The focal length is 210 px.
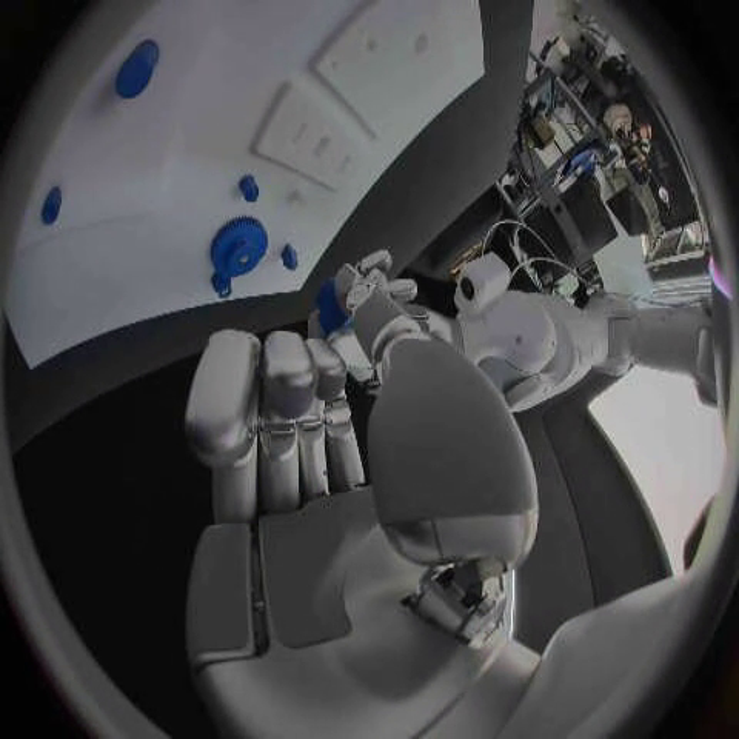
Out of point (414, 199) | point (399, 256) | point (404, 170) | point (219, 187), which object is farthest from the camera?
point (399, 256)

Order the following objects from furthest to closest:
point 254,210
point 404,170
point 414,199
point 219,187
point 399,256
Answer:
1. point 399,256
2. point 414,199
3. point 404,170
4. point 254,210
5. point 219,187

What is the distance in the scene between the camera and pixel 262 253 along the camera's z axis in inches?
7.52

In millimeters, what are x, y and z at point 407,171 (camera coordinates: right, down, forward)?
(63, -230, 243)

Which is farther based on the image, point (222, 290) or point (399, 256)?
point (399, 256)

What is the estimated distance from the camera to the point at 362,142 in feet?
0.523

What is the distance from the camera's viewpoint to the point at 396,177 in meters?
0.245

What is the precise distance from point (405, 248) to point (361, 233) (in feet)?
0.764

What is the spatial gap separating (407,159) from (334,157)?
0.126 meters

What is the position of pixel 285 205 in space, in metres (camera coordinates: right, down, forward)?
(-0.080, -0.136, 0.179)

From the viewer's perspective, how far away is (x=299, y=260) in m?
0.275

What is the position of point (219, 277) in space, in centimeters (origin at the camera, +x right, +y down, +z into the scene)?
(-15.4, -7.9, 18.1)

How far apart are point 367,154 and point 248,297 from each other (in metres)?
0.217

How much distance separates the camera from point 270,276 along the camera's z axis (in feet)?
0.849

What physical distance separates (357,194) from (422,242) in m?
0.371

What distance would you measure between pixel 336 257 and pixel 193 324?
0.803ft

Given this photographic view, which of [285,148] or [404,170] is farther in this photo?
[404,170]

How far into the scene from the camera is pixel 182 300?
6.69 inches

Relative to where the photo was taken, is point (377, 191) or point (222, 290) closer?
point (222, 290)

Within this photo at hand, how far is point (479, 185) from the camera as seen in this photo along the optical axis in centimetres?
39.8

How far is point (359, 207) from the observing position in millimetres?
257

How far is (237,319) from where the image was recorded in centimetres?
29.0

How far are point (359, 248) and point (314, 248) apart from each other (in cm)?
11.6
